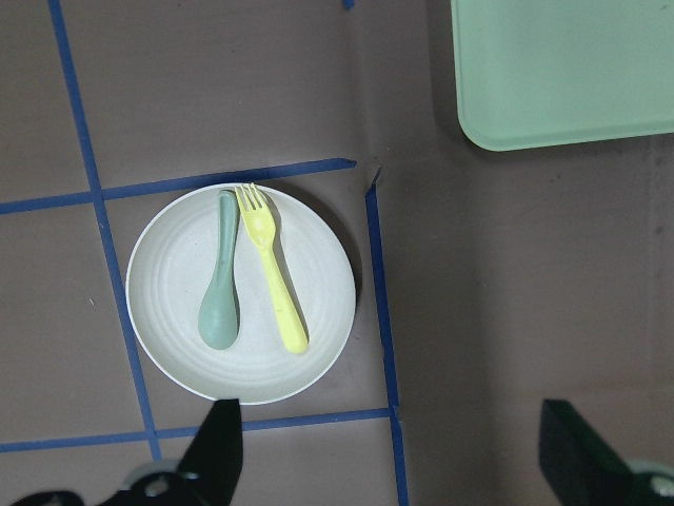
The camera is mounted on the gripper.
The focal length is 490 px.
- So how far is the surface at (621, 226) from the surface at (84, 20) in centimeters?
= 48.5
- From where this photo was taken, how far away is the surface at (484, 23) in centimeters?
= 39.5
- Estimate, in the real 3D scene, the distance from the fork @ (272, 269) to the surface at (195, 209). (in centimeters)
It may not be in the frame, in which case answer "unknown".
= 8.4
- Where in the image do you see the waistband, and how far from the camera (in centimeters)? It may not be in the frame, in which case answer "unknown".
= unknown
